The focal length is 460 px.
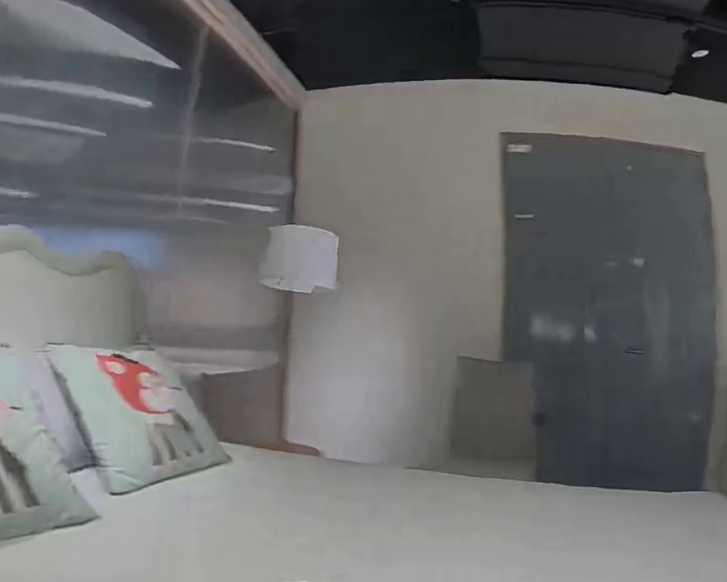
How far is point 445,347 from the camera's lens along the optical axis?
2829 millimetres

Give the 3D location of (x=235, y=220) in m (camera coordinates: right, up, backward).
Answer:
(-0.688, 0.401, -2.473)

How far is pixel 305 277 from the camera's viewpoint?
2.336 metres

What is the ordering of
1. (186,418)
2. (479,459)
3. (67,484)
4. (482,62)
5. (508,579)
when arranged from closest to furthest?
(508,579) < (67,484) < (186,418) < (479,459) < (482,62)

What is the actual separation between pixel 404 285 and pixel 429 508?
6.855ft

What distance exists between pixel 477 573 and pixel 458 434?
51.87 inches

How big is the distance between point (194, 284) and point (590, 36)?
2.680 meters

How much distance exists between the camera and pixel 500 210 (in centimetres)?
289.0

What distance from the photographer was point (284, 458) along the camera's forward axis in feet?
4.293

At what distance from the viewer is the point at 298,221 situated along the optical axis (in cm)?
318.8

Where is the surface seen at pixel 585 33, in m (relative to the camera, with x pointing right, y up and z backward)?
(1.335, 1.612, -2.403)

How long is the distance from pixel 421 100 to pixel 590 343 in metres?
1.950

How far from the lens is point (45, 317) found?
1.168 meters

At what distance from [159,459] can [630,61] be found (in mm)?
3345

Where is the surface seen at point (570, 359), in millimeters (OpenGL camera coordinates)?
(1268, -371, -2660)

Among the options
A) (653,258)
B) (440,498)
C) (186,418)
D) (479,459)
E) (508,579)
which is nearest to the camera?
(508,579)

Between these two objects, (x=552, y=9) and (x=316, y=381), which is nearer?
(x=552, y=9)

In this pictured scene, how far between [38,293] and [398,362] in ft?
6.973

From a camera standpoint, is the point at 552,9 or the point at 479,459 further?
the point at 552,9

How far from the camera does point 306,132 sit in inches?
129.72

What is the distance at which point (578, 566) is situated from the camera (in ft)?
2.056

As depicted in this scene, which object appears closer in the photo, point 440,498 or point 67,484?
point 67,484

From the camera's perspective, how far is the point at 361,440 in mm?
2822
